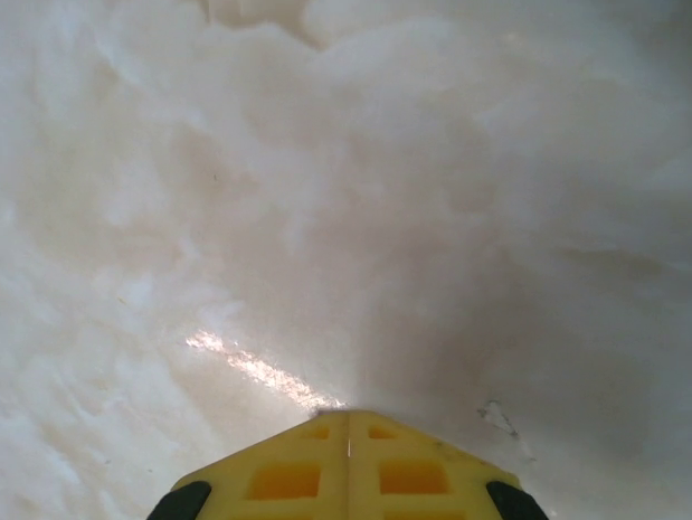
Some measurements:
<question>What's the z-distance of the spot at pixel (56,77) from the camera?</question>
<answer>13.8 centimeters</answer>
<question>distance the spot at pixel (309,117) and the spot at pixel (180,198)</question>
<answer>4.5 centimeters</answer>
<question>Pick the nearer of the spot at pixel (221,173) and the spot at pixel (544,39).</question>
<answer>the spot at pixel (544,39)</answer>
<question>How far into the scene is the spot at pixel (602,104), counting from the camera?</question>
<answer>10.0 centimeters</answer>
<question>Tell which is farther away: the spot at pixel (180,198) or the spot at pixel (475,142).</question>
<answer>the spot at pixel (180,198)</answer>
